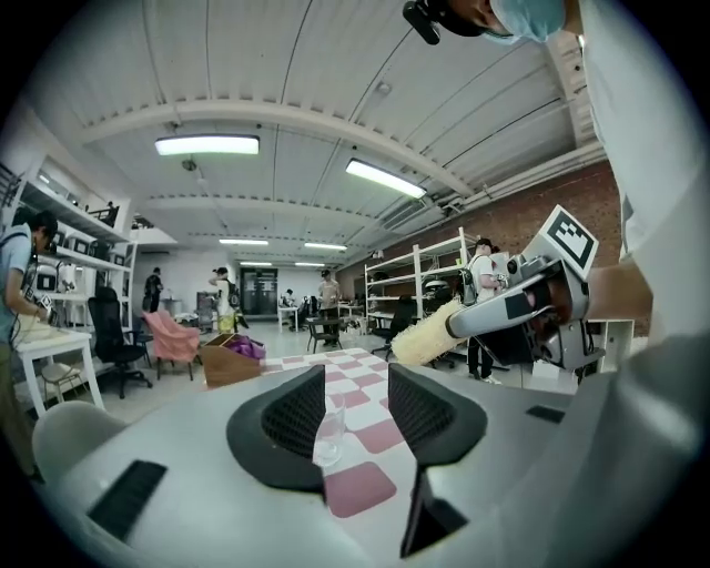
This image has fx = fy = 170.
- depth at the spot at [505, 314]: 0.12 metres
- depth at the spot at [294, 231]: 4.33 metres
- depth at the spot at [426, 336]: 0.15 metres
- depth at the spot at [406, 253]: 4.15 metres
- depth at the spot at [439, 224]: 3.20 metres
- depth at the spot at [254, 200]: 2.69 metres
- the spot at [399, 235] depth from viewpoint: 4.36 metres
